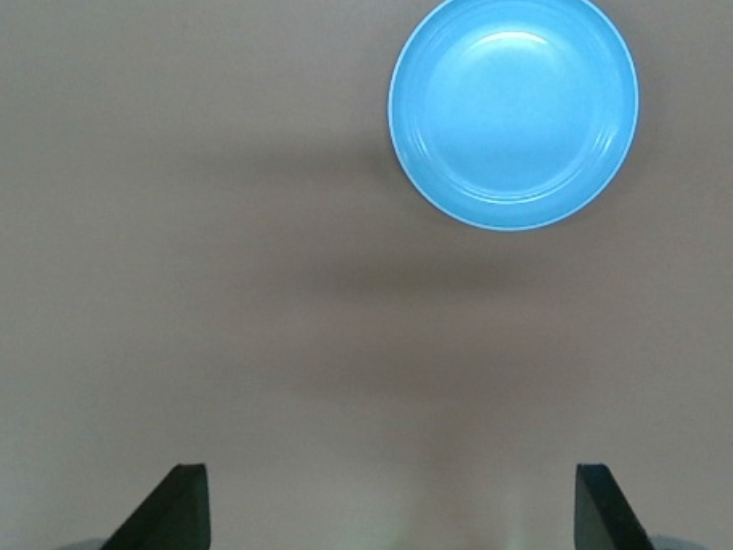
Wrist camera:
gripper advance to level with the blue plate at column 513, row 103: 36 cm
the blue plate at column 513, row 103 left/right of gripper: right
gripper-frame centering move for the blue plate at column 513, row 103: right: 8 cm, then up: 14 cm
